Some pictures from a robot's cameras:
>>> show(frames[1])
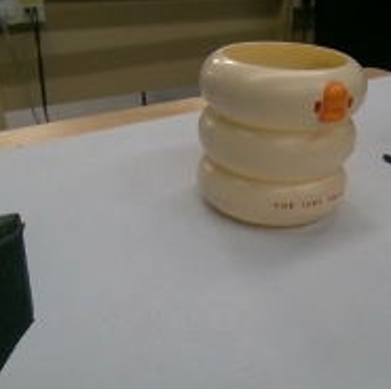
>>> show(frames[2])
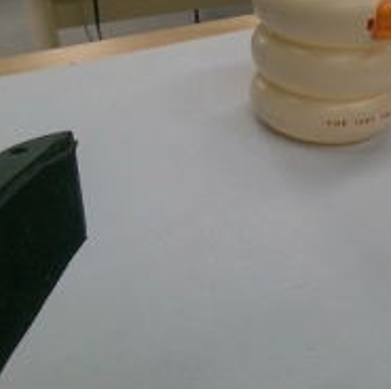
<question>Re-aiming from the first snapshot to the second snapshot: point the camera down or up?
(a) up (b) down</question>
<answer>b</answer>
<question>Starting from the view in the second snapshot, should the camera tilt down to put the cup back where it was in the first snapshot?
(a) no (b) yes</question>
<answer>a</answer>
